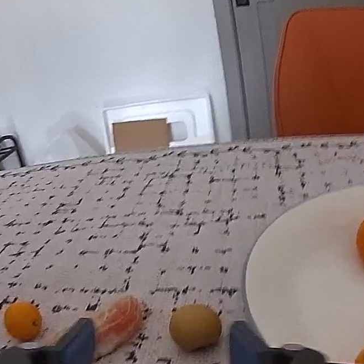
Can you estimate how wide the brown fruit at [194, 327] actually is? Roughly 2.9 centimeters
